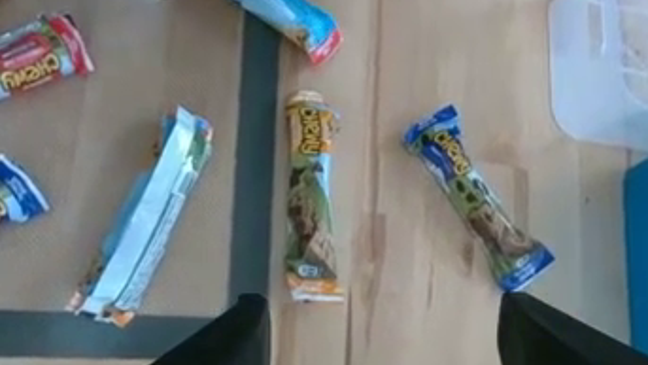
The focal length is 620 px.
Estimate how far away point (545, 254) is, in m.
0.41
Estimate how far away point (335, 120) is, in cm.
40.4
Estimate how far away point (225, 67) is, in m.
0.40
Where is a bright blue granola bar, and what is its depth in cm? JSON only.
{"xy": [289, 14], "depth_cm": 39.0}
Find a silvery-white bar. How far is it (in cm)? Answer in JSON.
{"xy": [146, 212], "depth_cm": 34.2}
